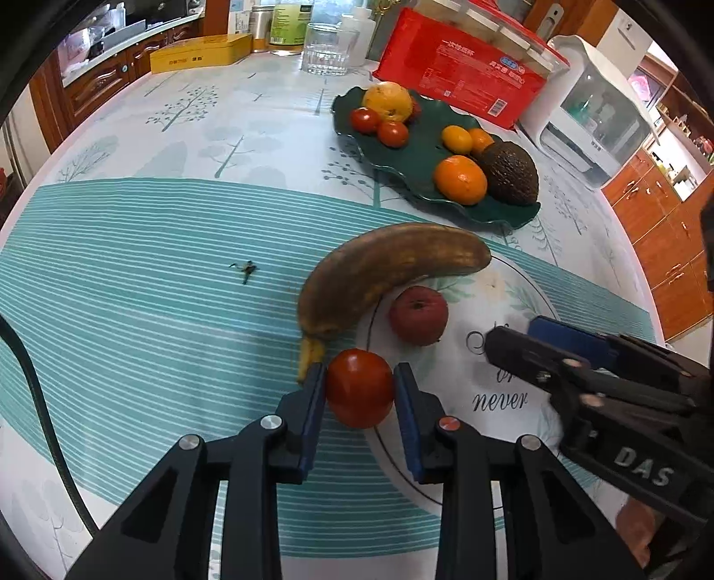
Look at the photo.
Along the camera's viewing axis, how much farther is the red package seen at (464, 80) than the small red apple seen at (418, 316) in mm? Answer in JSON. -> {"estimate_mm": 176}
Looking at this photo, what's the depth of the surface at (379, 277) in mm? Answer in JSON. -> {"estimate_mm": 137}
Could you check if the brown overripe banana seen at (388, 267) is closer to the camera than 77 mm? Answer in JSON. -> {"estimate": false}
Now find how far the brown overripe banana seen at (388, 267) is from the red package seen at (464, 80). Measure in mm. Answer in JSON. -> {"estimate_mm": 416}
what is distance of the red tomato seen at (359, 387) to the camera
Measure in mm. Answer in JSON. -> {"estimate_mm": 110}
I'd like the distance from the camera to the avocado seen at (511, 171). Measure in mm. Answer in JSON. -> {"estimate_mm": 202}
